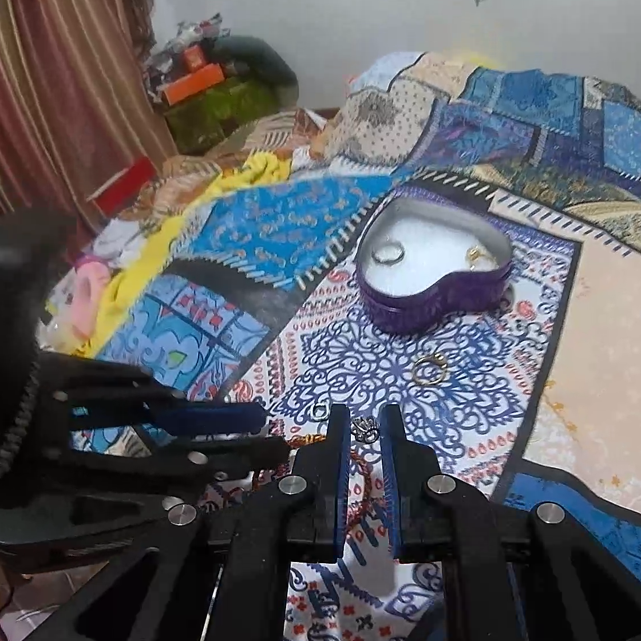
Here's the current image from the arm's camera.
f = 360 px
The purple heart-shaped jewelry box is roughly 9.4cm across.
In camera coordinates, the bedspread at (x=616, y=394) has a depth of 16.6cm.
The photo places the purple heart-shaped jewelry box at a depth of 20.3cm.
